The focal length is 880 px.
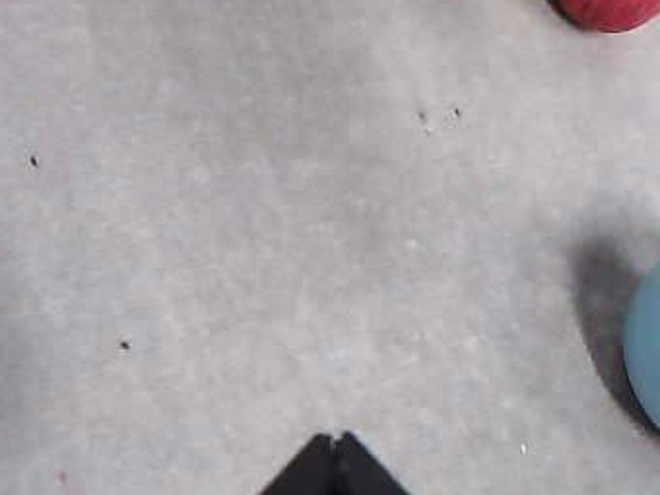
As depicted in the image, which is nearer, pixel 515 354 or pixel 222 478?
pixel 222 478

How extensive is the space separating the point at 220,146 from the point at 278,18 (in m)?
0.079

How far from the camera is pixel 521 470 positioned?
386 millimetres

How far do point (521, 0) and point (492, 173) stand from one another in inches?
4.96

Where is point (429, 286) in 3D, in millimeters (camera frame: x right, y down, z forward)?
(45, 18, 398)

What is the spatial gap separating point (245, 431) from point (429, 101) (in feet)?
0.657

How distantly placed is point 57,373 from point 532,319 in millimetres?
230

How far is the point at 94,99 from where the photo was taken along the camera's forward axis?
34.1cm

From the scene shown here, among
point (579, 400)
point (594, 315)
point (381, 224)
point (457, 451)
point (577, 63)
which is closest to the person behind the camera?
point (457, 451)

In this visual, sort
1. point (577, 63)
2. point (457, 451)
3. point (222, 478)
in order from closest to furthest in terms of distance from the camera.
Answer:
1. point (222, 478)
2. point (457, 451)
3. point (577, 63)

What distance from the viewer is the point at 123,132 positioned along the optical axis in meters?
0.342

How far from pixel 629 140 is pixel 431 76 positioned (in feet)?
0.481

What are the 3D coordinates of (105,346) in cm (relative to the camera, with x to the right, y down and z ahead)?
(-7.8, 3.5, 30.7)

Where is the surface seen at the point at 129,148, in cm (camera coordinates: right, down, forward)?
(-7.7, -3.8, 34.1)

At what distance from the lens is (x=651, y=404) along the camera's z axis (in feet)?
1.359

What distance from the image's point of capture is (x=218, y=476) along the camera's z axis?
311 mm

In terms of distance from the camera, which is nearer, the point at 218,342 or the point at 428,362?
the point at 218,342

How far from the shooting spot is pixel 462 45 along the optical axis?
1.542 ft

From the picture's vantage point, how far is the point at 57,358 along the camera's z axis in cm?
29.7

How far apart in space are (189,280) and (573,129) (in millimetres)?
262

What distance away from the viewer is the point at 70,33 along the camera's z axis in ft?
1.135

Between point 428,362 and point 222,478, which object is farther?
point 428,362

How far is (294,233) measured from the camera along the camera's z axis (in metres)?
0.367
